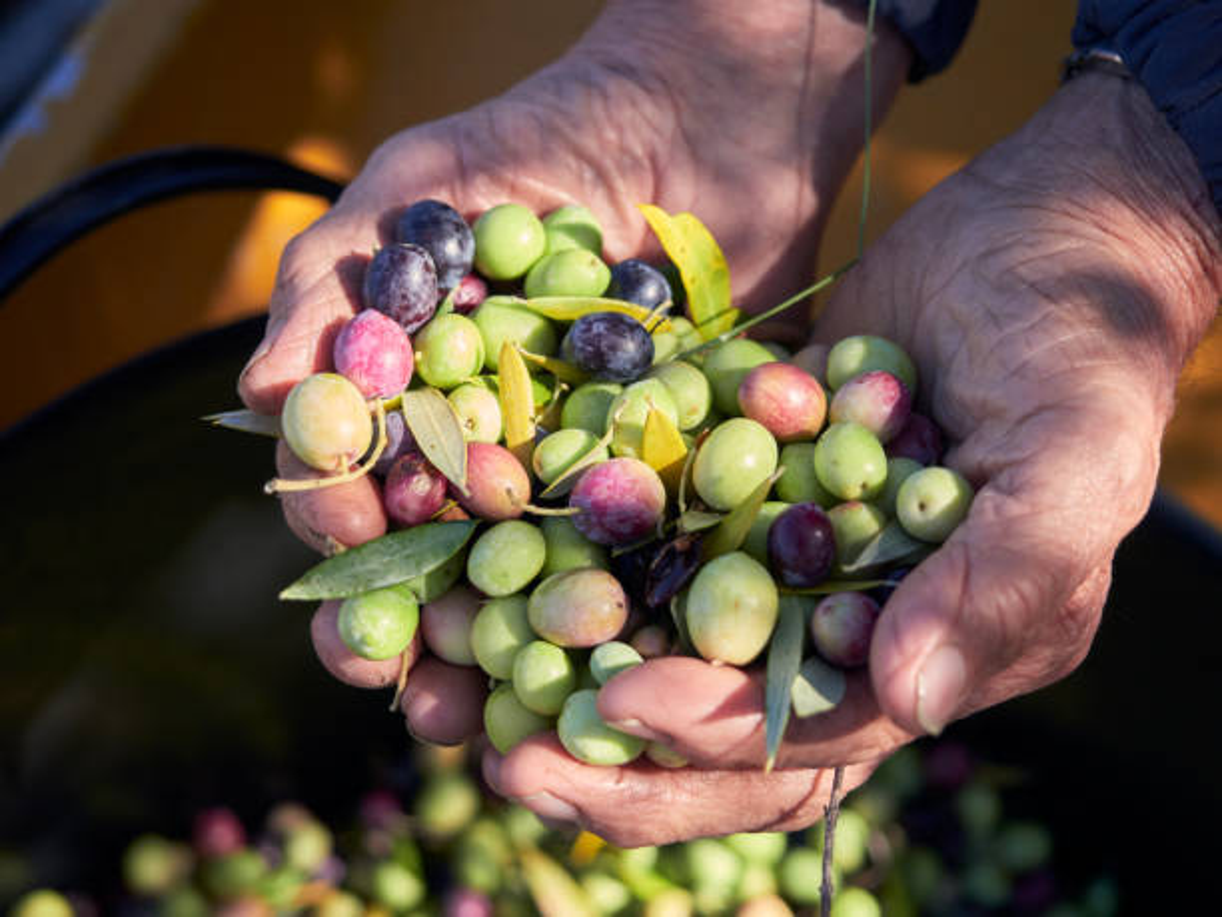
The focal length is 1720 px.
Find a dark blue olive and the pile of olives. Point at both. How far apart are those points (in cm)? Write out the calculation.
Dark blue olive: at (402, 284), depth ~ 36.4 cm
Pile of olives: at (615, 470), depth ~ 33.7 cm
Offset in the image plane ~ 6.0 cm
Depth offset = 36.4 - 33.7 = 2.7 cm
Total distance = sqrt(offset in the image plane**2 + depth offset**2) = sqrt(6.0**2 + 2.7**2) = 6.6 cm
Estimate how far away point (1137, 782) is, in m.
0.450
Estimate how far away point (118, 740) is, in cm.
46.2
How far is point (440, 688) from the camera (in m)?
0.355
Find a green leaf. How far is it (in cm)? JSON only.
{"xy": [382, 562], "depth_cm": 33.7}
